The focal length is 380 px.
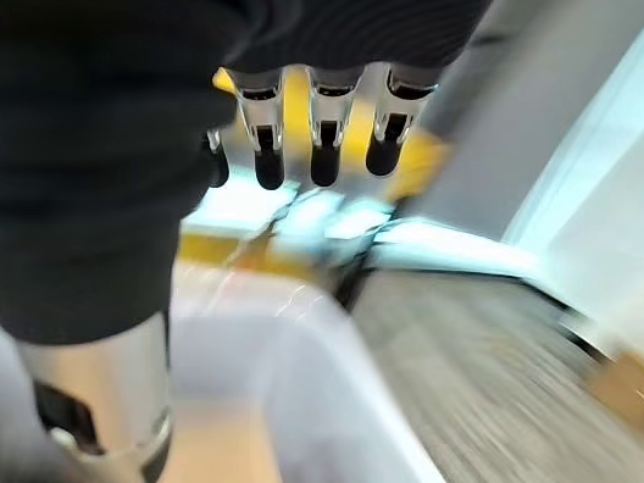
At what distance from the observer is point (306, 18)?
69 millimetres

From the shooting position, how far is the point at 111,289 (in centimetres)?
6.0

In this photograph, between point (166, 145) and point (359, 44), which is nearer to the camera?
point (166, 145)

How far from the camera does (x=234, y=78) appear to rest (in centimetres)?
12.7

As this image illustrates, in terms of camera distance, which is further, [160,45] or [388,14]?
[388,14]

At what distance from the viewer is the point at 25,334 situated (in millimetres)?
60

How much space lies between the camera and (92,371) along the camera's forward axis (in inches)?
2.54

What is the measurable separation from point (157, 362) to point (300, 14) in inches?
2.71

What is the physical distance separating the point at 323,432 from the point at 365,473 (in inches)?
1.63

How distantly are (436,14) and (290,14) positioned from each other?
0.095 feet

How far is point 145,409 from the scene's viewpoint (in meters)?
0.075

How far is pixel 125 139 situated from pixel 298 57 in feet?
0.149

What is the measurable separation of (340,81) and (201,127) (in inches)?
3.77

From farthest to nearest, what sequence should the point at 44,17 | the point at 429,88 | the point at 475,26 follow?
the point at 429,88, the point at 475,26, the point at 44,17

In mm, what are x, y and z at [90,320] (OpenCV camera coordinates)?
(-37, 13, 61)

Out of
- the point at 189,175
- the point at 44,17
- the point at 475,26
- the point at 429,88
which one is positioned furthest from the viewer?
the point at 429,88

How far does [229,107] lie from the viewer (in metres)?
0.063

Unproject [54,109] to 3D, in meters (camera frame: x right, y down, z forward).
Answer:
(-0.031, -0.015, 0.043)

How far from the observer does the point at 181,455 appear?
0.714 ft

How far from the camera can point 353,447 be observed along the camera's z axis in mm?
239

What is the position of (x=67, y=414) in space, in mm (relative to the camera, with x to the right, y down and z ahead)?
(-46, 31, 67)

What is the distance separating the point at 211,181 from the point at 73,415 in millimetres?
49
